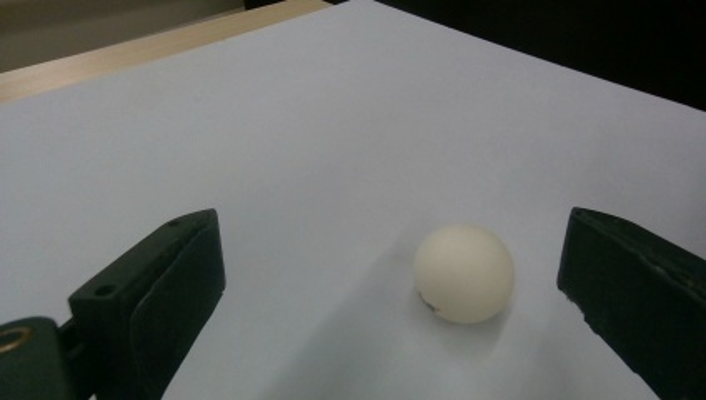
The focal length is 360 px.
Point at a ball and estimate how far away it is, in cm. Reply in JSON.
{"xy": [463, 272], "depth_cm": 13.3}
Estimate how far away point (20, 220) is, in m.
0.178
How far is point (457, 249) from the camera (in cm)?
13.7
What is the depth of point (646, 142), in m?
0.261
